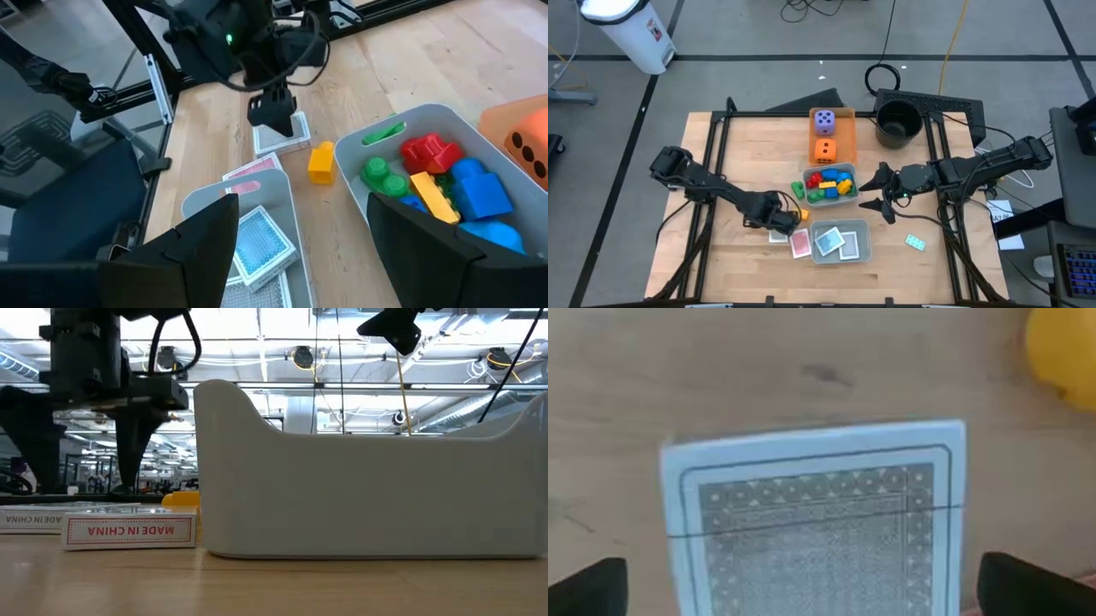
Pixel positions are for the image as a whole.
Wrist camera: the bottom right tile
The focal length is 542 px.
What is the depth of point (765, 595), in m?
0.128
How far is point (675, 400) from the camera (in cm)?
13.2
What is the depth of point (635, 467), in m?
0.136
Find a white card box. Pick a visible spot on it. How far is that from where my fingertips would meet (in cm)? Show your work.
Where the fingertips would meet: at (800, 573), depth: about 11.0 cm
White card box: at (817, 588), depth: about 12.9 cm
Ahead = object depth - fingertip depth = 12.9 - 11.0 = 1.9 cm
Right of the fingertips: about 0.6 cm
Down from the fingertips: about 0.7 cm
Distance = sqrt(ahead^2 + right^2 + down^2) = sqrt(1.9^2 + 0.6^2 + 0.7^2) = 2.1 cm
